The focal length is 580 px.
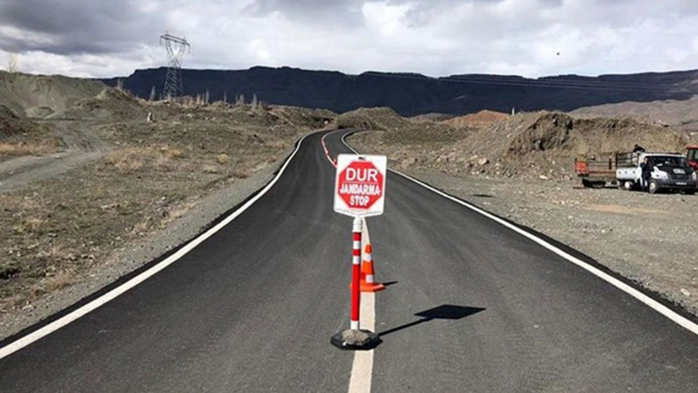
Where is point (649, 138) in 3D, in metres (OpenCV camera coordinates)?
(20.58, -3.98, 39.69)

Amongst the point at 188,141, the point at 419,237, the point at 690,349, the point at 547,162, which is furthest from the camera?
the point at 188,141

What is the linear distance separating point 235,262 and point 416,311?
11.3 feet

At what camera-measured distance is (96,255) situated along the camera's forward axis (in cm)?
1077

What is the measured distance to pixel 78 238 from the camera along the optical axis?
1280 centimetres

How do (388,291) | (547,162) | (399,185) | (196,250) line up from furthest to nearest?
(547,162) > (399,185) > (196,250) > (388,291)

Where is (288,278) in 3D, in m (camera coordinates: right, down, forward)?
(-0.84, 1.13, 8.04)

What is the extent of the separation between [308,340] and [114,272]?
409cm

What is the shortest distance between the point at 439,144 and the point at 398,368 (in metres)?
60.7

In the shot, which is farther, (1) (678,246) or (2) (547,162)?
(2) (547,162)

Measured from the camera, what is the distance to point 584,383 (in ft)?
15.5

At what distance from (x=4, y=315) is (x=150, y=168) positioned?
86.4 ft

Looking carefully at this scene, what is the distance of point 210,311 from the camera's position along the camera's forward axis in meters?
6.48

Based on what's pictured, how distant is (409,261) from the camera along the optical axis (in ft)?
30.8

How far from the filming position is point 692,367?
5.11m

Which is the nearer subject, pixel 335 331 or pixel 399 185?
pixel 335 331

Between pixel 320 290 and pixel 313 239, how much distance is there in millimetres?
3725

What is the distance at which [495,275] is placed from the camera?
27.7 feet

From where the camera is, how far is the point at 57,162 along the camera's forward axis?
107ft

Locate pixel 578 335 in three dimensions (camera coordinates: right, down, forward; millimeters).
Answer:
(2337, 1415, 5910)

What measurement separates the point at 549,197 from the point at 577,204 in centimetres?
285

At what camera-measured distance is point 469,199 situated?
2067 centimetres
